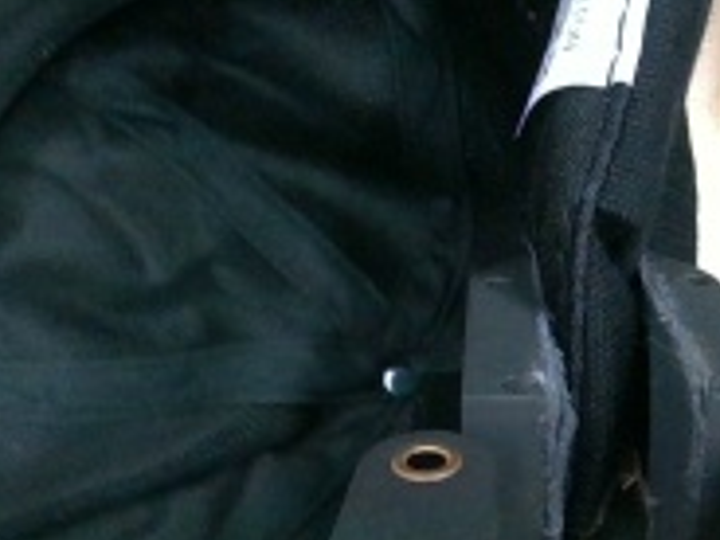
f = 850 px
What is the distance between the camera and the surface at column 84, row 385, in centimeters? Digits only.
20.6

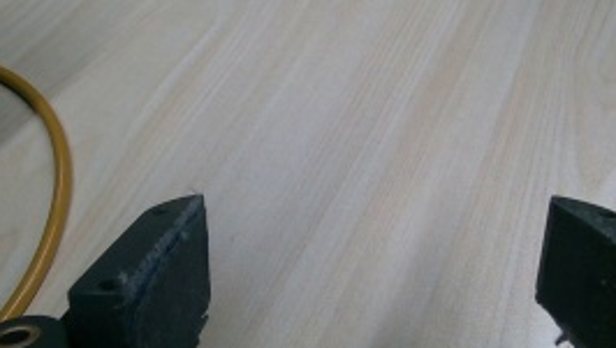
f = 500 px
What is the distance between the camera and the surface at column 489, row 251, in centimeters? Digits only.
15.7

